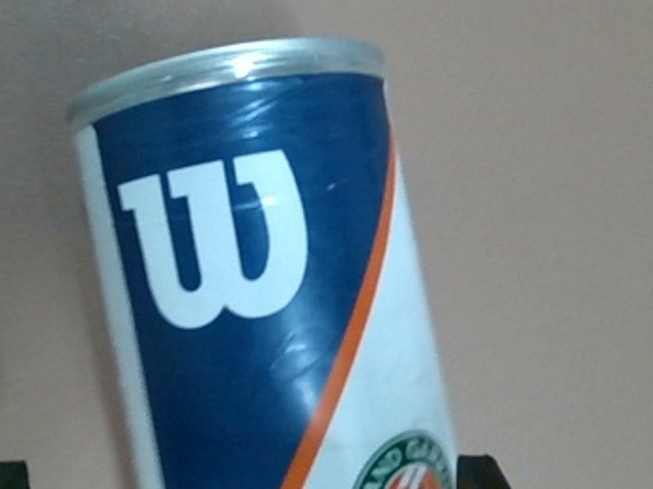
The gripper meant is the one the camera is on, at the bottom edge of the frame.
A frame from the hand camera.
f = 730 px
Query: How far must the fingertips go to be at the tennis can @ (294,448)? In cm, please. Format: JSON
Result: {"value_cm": 3.7}
